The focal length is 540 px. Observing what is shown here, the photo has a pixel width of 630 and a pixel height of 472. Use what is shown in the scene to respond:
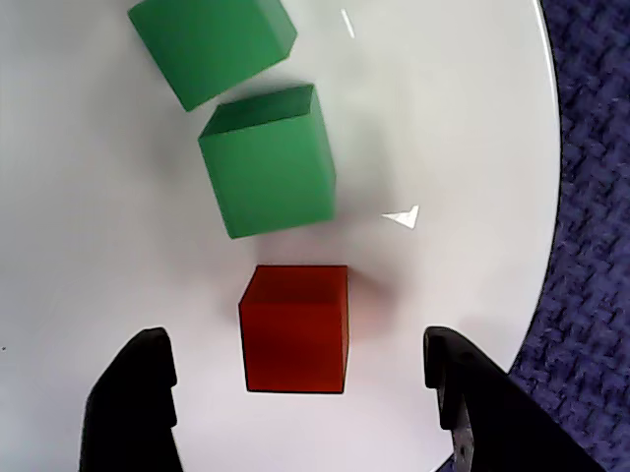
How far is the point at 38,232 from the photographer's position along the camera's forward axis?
0.402 ft

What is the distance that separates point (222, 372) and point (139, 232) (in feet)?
0.152

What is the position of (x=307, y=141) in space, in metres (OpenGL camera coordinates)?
(-0.009, 0.017, -0.101)

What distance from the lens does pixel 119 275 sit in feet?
0.424

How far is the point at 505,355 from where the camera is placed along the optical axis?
0.476ft

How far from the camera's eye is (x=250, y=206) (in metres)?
0.105

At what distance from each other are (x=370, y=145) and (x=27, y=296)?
10.8 cm

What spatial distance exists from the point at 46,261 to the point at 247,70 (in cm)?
8.2

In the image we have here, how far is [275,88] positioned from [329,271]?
0.045 metres

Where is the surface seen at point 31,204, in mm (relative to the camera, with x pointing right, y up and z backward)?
(-86, 8, -119)

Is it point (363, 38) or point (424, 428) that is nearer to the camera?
point (363, 38)

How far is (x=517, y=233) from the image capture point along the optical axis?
0.129 metres

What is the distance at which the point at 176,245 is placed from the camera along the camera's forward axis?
0.416 ft

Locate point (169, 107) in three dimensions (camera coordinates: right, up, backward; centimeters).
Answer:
(-4.2, 2.8, -11.3)

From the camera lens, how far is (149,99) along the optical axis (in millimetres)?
111

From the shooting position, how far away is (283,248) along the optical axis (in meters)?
0.129

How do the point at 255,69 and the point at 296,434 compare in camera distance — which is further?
the point at 296,434

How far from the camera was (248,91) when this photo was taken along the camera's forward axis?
0.114 m

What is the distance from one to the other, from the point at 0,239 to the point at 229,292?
7.2 cm

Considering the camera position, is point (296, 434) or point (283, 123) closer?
point (283, 123)
